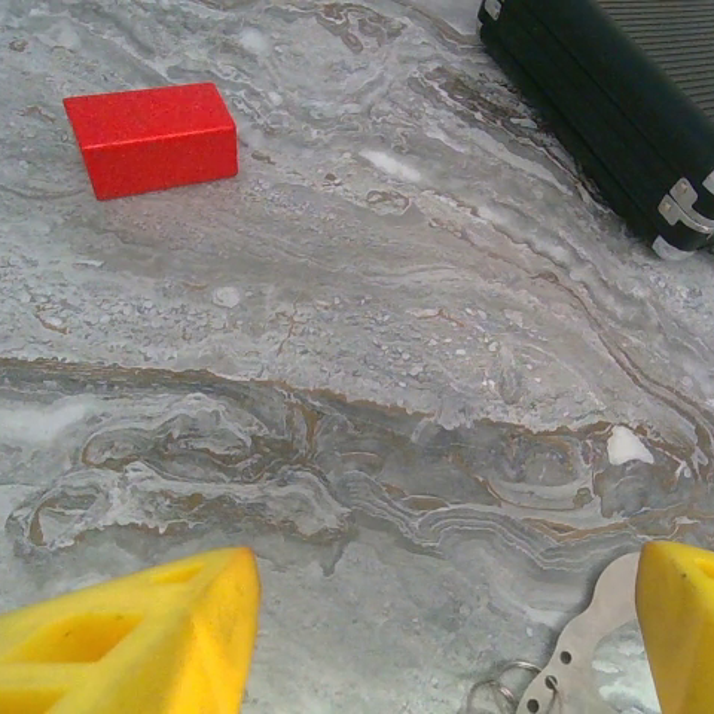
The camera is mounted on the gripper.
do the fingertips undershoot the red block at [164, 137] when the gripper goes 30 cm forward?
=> No.
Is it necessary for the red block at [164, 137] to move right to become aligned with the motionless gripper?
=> Yes.
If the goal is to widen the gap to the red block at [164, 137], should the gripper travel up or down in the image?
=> Down.
